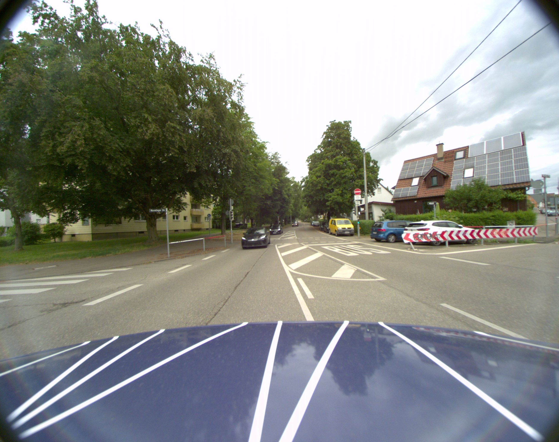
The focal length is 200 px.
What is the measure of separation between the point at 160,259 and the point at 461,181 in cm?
2726

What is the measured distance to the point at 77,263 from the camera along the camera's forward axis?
11.7 metres

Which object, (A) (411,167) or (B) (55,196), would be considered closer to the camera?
(B) (55,196)

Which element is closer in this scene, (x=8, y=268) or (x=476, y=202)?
(x=8, y=268)

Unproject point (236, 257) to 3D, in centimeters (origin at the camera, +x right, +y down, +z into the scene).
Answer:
(-248, 192, 1107)

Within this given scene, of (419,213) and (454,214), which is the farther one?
(419,213)

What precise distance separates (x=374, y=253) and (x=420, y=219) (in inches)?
454

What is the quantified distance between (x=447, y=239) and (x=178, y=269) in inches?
532

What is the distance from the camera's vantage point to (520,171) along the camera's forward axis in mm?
16682

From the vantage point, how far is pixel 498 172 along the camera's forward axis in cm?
1779

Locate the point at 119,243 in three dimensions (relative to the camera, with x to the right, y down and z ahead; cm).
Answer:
(-1736, 217, 2121)

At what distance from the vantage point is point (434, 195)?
20452mm

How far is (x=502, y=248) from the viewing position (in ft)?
33.4

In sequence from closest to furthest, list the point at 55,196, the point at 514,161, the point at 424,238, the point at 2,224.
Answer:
the point at 424,238
the point at 55,196
the point at 514,161
the point at 2,224

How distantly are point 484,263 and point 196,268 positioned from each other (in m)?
11.2

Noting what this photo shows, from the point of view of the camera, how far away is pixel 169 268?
913cm

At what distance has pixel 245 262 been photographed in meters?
9.21

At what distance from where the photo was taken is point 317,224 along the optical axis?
171 feet

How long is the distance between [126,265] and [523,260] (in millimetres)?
17529

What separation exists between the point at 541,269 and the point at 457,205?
46.2 feet

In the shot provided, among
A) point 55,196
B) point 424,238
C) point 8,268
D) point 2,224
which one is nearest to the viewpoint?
point 424,238

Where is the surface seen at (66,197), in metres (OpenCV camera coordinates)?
(-15.68, -1.85, 14.36)

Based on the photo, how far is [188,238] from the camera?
24842 mm
